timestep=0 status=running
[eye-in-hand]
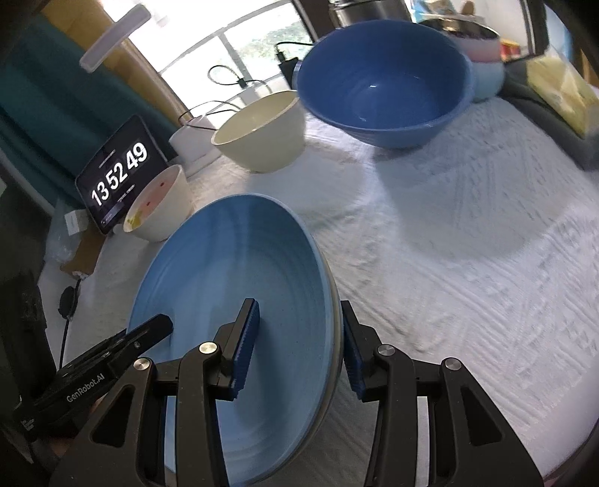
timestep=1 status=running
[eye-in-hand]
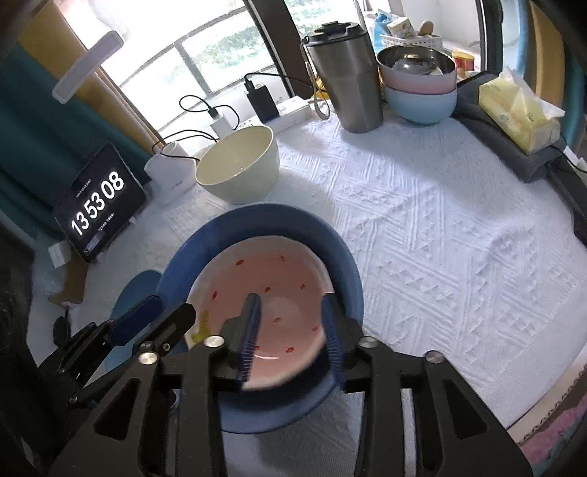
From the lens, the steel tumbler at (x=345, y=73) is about 222 mm away.
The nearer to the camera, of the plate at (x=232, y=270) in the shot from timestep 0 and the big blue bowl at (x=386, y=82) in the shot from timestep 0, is the plate.
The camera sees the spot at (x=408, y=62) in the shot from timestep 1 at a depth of 220 mm.
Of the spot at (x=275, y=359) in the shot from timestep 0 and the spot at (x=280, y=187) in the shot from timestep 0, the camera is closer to the spot at (x=275, y=359) in the shot from timestep 0.
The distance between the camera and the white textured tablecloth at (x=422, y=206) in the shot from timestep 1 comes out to 209 mm.
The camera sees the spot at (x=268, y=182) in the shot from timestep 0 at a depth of 256 mm.
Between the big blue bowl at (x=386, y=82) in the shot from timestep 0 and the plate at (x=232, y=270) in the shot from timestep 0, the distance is 244 mm.
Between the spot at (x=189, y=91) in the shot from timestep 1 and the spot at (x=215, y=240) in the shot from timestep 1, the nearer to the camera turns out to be the spot at (x=215, y=240) in the shot from timestep 1.
